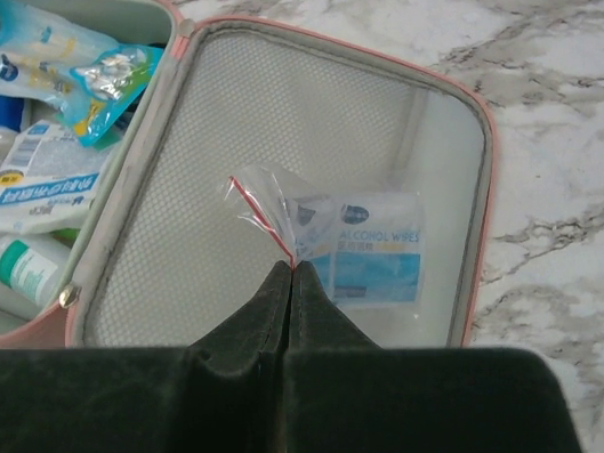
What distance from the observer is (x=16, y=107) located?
1.232 feet

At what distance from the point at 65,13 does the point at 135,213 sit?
0.706 ft

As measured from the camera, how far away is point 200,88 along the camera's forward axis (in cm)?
28.7

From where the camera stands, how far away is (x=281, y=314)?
0.326 ft

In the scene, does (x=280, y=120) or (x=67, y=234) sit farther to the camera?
(x=67, y=234)

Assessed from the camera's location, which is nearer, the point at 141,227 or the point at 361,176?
the point at 141,227

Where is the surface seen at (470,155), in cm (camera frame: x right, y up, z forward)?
(12.1, 5.1, 31.5)

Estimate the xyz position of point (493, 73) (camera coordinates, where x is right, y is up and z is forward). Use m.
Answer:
(0.145, 0.116, 0.331)

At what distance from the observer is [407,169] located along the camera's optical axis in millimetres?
321

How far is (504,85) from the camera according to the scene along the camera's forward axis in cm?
32.7

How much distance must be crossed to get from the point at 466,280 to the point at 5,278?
1.014 feet

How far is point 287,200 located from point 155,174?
14.3cm

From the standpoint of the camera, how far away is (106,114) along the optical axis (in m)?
0.327

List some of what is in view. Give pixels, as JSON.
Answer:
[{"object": "clear zip bag", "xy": [271, 207]}, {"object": "alcohol wipes sachet", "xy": [376, 247]}]

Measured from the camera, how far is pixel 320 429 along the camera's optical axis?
0.031 m

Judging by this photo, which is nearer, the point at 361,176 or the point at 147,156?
the point at 147,156

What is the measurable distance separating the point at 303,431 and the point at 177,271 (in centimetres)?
23.8

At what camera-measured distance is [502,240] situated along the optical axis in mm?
294
